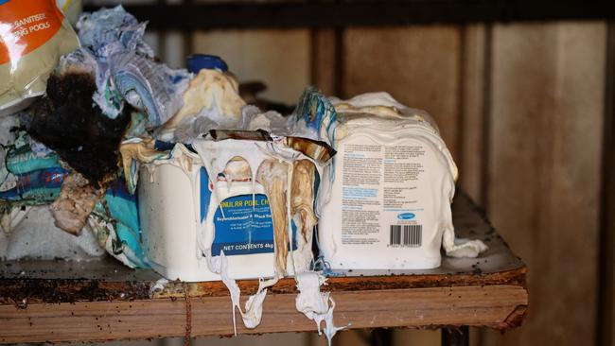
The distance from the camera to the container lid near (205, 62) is 1.5 m.
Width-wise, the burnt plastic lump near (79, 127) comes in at 0.1 m.
